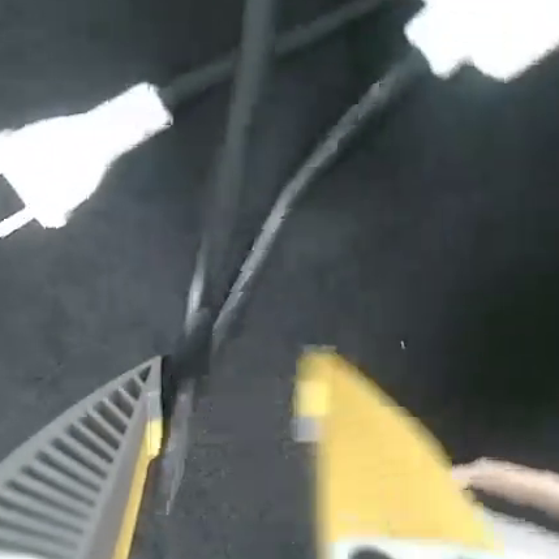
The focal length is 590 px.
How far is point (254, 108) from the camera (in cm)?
14.1
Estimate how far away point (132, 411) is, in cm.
11.1
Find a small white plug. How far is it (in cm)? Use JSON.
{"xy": [54, 160], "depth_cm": 13.9}
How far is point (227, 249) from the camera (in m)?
0.156
